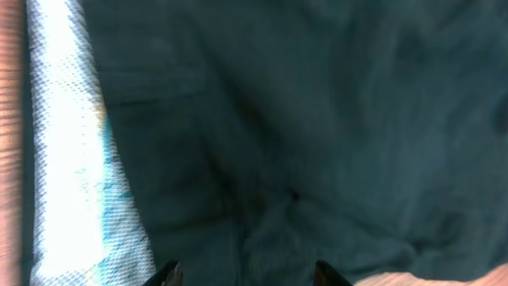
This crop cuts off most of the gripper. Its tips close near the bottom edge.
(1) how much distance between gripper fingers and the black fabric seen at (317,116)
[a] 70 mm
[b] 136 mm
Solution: [b]
